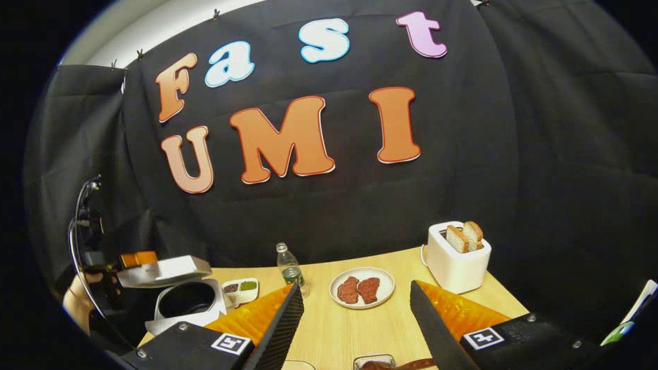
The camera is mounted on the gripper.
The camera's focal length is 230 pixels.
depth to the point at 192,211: 35 in.
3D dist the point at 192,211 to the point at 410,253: 38 in.
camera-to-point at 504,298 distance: 15 in.
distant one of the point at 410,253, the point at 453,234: The point at 410,253.
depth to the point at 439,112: 29 in.
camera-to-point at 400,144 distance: 30 in.
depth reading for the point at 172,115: 30 in.
